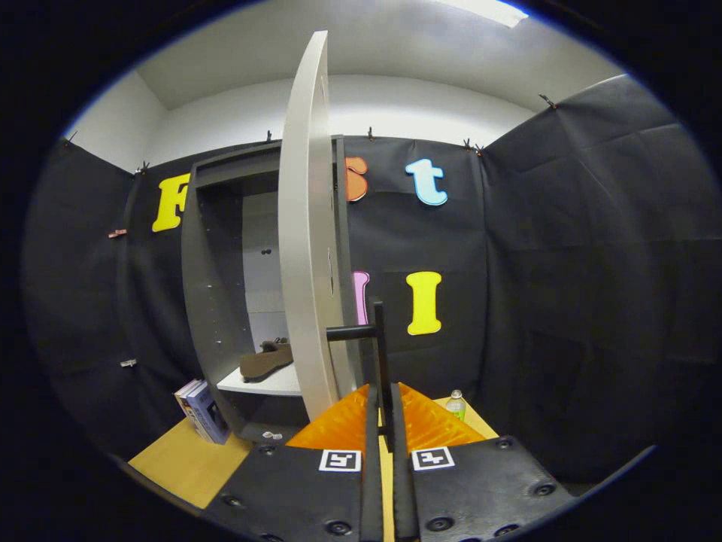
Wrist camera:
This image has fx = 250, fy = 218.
Prompt: Which one is more in the foreground, the surface at (559, 332) or the books seen at (203, 411)?
Response: books seen at (203, 411)

Prompt: I'm checking: the bottle seen at (456, 404) further than 20 inches from the camera? (yes/no)
Response: yes

Prompt: Estimate depth: the surface at (447, 321). Report lengths in inches. Just the number.
Response: 43.4

Prompt: Taking the shelf seen at (263, 384) as the closer one, how much farther is the surface at (570, 334) (inches)? Just the number.
Response: 4.2

Prompt: What's the depth to the grey cabinet seen at (210, 300) (inches)? Just the number.
Response: 21.4

Prompt: Give me the range from the camera to the surface at (192, 374). Report lengths in inches. Just the number.
Response: 31.7

